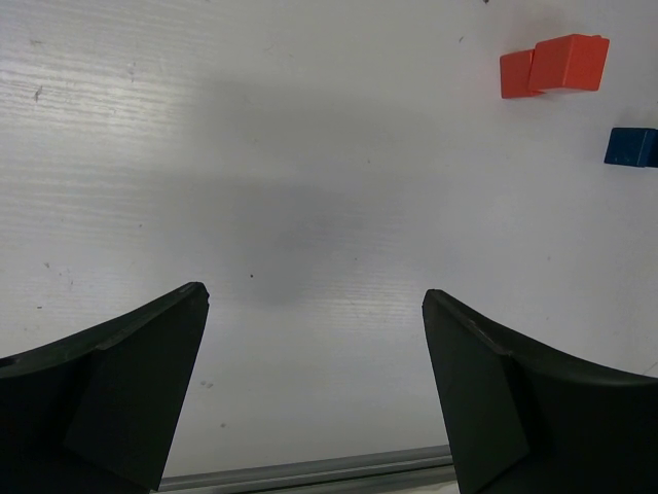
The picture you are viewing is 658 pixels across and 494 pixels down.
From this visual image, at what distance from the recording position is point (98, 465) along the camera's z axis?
0.083 meters

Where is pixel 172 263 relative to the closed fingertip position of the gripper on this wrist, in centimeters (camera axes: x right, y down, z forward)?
(-9.6, -0.8, 11.4)

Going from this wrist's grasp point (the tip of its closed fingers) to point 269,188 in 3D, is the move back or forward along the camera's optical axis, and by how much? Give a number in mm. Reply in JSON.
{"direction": "forward", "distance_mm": 118}

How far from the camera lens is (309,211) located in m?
0.280

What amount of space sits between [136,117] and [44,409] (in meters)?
0.206

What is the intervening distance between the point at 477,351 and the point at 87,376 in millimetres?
84

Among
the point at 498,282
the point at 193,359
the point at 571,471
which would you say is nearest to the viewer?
the point at 571,471

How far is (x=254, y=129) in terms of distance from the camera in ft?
0.832

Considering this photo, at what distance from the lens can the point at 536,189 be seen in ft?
1.086

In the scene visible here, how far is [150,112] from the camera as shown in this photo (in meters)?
0.234

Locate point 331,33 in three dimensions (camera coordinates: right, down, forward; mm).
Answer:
(2, -135, 250)

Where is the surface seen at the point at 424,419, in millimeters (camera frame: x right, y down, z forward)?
(88, 155, 371)

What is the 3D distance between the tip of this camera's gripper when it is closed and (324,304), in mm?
157

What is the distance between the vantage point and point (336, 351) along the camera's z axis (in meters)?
0.320

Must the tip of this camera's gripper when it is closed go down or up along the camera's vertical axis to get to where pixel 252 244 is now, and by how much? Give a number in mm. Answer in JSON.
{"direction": "up", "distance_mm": 21}

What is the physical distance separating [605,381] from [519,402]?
0.056 ft

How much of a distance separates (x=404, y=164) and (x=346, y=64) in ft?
0.257

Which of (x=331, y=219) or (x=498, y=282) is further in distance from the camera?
(x=498, y=282)

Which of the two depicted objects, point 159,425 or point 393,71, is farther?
point 393,71

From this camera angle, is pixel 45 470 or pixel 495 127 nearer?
pixel 45 470

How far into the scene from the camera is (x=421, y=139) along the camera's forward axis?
28.8 cm

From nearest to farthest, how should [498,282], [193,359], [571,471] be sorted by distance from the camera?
[571,471] < [193,359] < [498,282]

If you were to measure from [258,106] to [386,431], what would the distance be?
292mm

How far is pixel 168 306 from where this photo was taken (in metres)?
0.118

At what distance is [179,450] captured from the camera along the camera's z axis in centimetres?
30.6

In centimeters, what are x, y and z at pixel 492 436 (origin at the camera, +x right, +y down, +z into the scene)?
(3.5, 4.0, 8.6)

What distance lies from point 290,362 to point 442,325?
208mm
